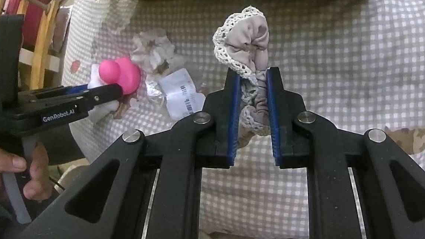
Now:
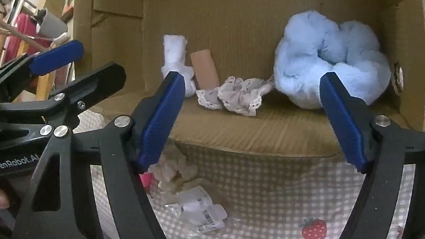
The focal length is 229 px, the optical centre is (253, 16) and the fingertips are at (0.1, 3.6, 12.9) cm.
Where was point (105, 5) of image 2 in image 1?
out of view
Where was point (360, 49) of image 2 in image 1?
out of view
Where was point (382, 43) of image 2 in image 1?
out of view
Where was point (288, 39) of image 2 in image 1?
out of view
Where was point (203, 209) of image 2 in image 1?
[185, 97]
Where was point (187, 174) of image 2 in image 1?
[174, 64]
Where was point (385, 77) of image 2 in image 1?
out of view
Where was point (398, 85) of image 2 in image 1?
out of view
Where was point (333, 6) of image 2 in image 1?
out of view
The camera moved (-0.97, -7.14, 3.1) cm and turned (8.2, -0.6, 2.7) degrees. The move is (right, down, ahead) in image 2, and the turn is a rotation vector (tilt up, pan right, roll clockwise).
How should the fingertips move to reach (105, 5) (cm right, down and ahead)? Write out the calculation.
In image 1: out of view, so can't triangulate
Depth ≈ 21.8 cm
Right of the camera ≈ -16.6 cm
Down from the camera ≈ -1.2 cm
Offset = (right, down, depth) - fingertips = (-16.6, -1.2, 21.8) - (0.1, 3.6, 12.9) = (-16.7, -4.8, 8.9) cm
Between the fingers? no
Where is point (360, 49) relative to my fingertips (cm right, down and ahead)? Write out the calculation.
In image 1: out of view, so can't triangulate
Depth ≈ 16.1 cm
Right of the camera ≈ 8.2 cm
Down from the camera ≈ 2.5 cm
Offset = (right, down, depth) - fingertips = (8.2, 2.5, 16.1) - (0.1, 3.6, 12.9) = (8.1, -1.1, 3.2) cm
Between the fingers? no
